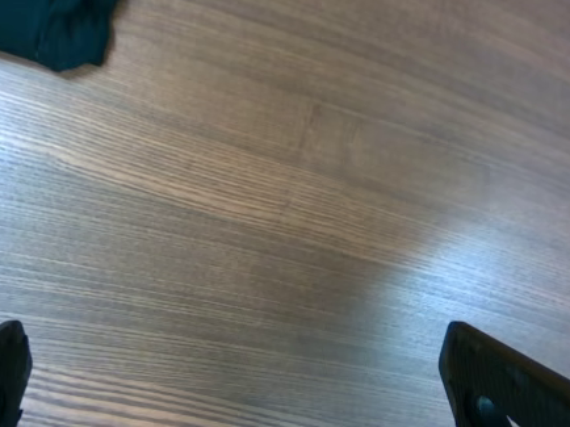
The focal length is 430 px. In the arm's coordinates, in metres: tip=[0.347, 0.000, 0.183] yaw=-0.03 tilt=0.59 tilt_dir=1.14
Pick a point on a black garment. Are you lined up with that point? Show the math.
Black garment: at (25, 4)
Spot straight below the gripper: (161, 265)
Error right in the image ≈ -0.082 m
Error up in the image ≈ 0.149 m
Image right, in the arm's axes = (cos(yaw), sin(yaw)) = (cos(-0.03), sin(-0.03)) = (1.000, -0.030)
Image up, in the arm's axes = (-sin(yaw), cos(yaw)) = (0.030, 1.000)
Move = error right × image right + error up × image up = -0.082 × (1.000, -0.030) + 0.149 × (0.030, 1.000) = (-0.078, 0.151) m
New position = tip + move = (0.347, 0.000) + (-0.078, 0.151) = (0.269, 0.151) m
Length of the move = √((-0.078)² + 0.151²) = 0.170 m
Lined up (within 0.02 m)? 0.170 ≥ 0.02, so no
